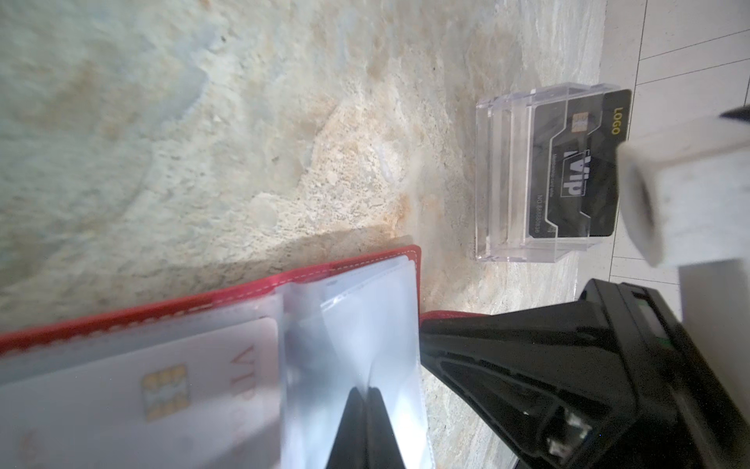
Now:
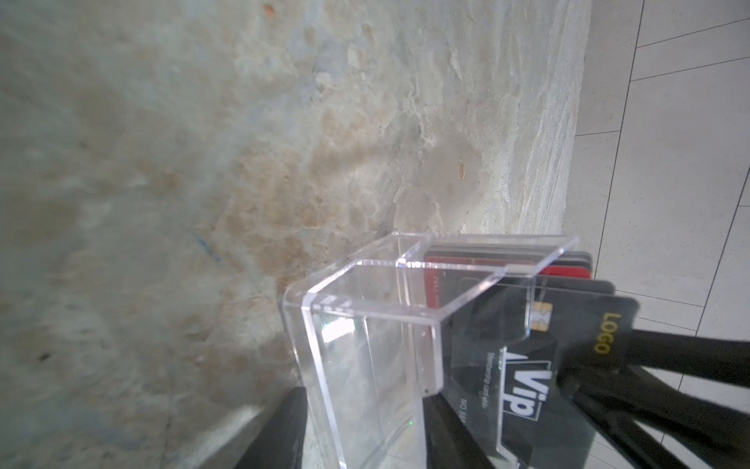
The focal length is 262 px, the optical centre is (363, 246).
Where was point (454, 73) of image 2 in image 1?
[536, 25]
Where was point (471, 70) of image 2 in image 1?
[542, 28]
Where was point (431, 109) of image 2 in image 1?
[526, 40]
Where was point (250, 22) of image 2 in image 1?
out of view
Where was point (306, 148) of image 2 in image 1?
[489, 28]
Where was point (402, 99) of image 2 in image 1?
[517, 26]
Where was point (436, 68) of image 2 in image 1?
[530, 17]
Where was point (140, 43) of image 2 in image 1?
out of view
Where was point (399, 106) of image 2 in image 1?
[516, 29]
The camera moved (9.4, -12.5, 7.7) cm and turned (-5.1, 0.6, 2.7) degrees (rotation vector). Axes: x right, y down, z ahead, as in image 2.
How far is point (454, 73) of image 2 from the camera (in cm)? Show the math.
Same point in image 1: (536, 25)
Lens distortion: small, but non-square pixels can throw off triangulation
Depth by eye ≈ 13.9 cm
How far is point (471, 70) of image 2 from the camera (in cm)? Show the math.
Same point in image 1: (542, 28)
Lens distortion: small, but non-square pixels can throw off triangulation
Depth by eye ≈ 15.2 cm
